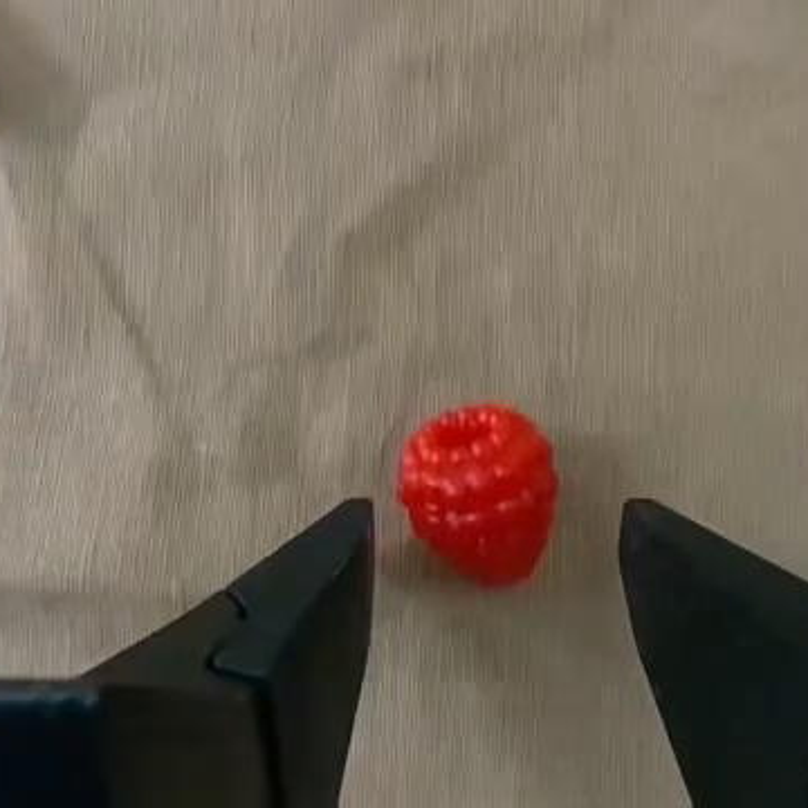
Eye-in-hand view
the red raspberry, width
Round it.
Approx. 1 inch
I need to know which is nearer the camera, the red raspberry or the tan cloth.
The red raspberry
If you measured straight from the red raspberry located at (476, 488) to the tan cloth located at (800, 268) with a ruler, what would you get? Round it.
Approx. 3 inches
